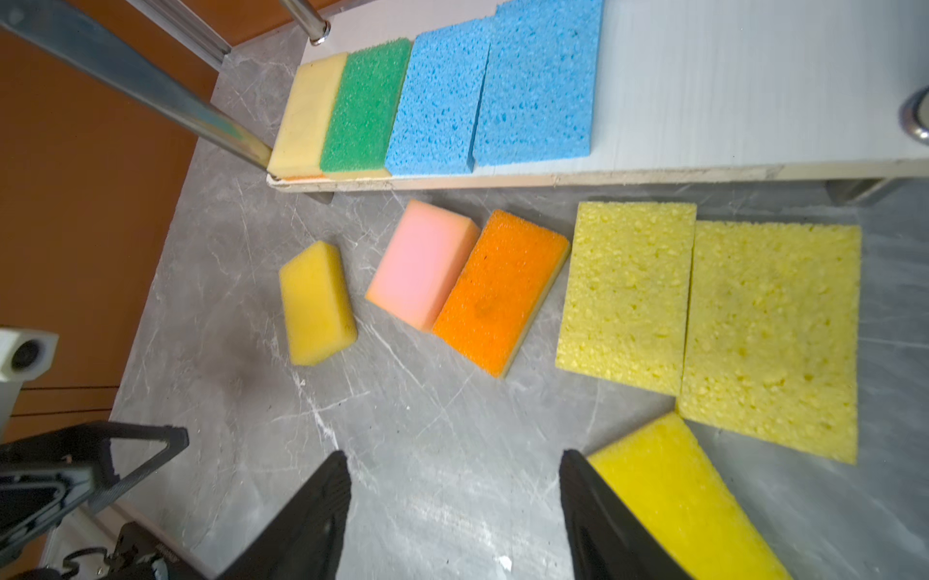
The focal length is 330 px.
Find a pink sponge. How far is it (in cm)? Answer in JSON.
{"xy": [433, 238], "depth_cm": 28.8}
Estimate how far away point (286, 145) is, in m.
0.32
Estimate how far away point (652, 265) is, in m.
0.22
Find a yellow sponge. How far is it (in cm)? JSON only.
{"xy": [656, 468], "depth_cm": 19.5}
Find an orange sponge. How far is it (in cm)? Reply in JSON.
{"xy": [517, 256], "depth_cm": 26.0}
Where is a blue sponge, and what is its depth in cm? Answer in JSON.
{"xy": [537, 101], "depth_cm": 21.8}
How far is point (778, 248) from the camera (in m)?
0.20
